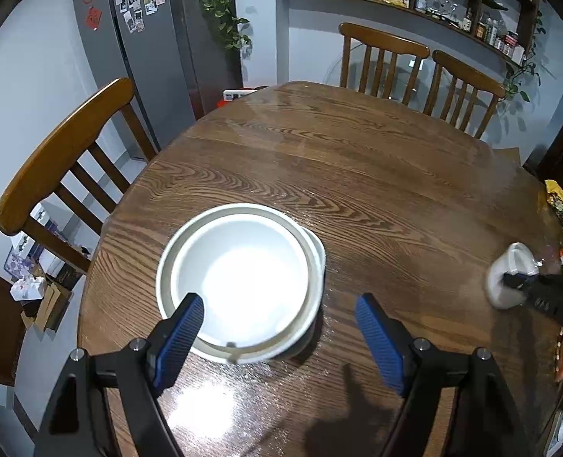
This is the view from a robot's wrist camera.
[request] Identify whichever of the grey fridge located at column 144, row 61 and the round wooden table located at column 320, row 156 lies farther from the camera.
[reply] The grey fridge.
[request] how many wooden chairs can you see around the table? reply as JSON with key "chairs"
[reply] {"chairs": 3}
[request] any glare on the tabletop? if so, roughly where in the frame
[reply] yes, lower left
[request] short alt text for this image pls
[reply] Robot gripper over a wooden table with white dishes
